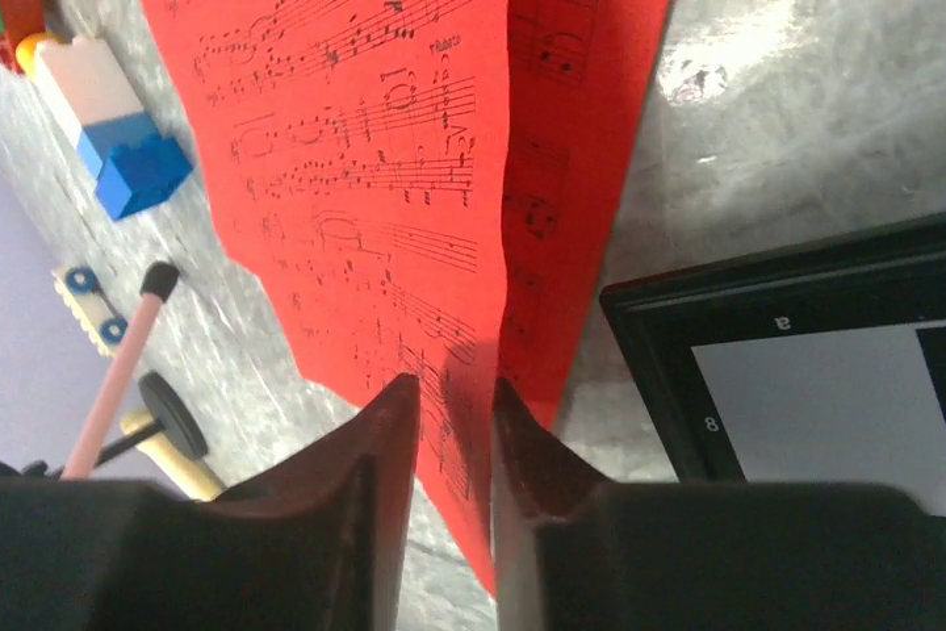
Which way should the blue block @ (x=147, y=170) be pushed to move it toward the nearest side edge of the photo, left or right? left
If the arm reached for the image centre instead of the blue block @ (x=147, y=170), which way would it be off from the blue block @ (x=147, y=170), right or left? right
